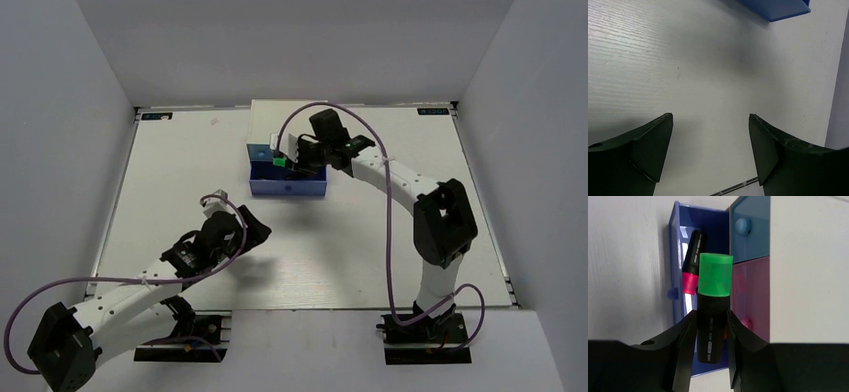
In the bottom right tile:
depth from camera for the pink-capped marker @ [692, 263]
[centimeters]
25.4cm
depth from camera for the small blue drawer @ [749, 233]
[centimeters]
17.6cm
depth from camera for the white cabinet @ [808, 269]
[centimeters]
16.9cm
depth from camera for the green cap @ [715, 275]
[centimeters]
12.5cm
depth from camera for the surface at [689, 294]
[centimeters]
25.8cm
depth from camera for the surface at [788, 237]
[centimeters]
15.5cm
